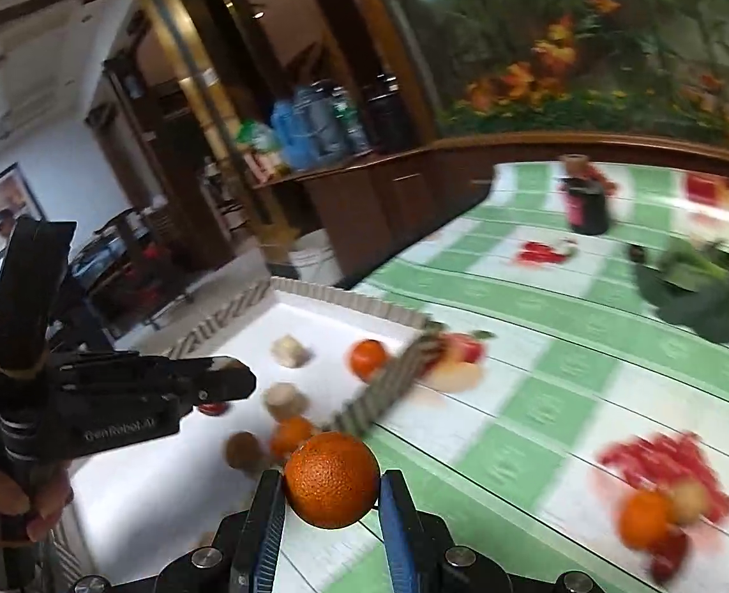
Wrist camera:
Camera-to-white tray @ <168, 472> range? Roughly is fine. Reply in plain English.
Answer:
The camera is separated from the white tray @ <168, 472> by 10 inches.
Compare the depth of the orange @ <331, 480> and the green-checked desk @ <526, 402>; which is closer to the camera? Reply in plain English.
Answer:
From the camera's viewpoint, the closer of the orange @ <331, 480> and the green-checked desk @ <526, 402> is the orange.
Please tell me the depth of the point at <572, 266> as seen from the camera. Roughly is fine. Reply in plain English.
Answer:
Seen from the camera, the point at <572, 266> lies at a depth of 14 inches.
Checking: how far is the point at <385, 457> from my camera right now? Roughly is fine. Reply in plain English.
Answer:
The estimated depth of the point at <385, 457> from the camera is 9 inches.
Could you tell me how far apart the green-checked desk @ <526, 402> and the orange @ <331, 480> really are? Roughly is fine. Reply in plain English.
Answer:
From the green-checked desk @ <526, 402> to the orange @ <331, 480> it is 7 inches.
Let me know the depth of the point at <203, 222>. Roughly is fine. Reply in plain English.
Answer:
Seen from the camera, the point at <203, 222> lies at a depth of 140 inches.
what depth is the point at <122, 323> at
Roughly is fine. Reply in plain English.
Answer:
In camera coordinates, the point at <122, 323> has a depth of 128 inches.
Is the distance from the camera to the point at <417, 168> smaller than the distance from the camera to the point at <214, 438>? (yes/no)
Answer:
no
